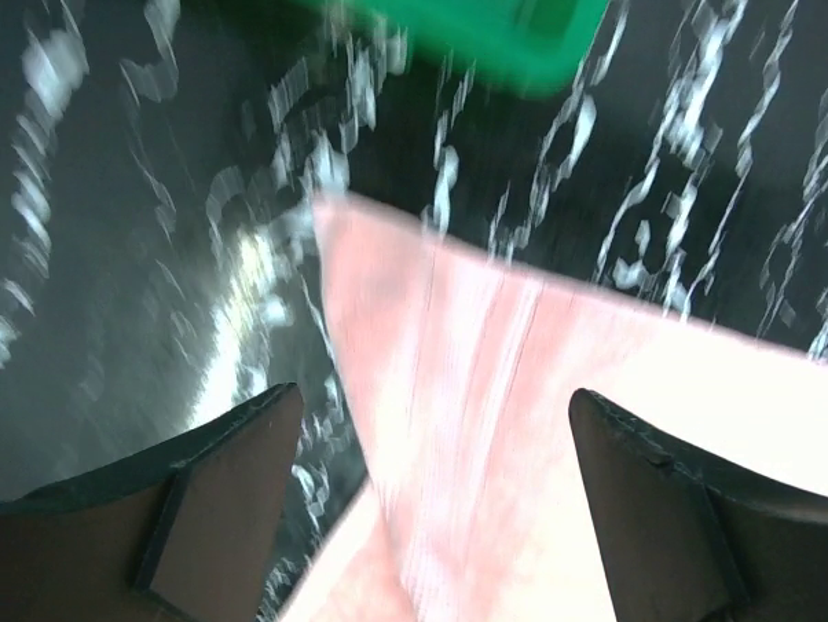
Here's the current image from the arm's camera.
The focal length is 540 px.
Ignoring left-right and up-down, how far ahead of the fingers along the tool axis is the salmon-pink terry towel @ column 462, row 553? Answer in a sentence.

The along-axis distance from the fingertips to the salmon-pink terry towel works out to 0.8 inches.

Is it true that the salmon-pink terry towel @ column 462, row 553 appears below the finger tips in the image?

Yes.

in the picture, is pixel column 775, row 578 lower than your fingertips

Yes.

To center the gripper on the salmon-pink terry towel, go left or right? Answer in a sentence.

To center on the salmon-pink terry towel, the arm must translate right.

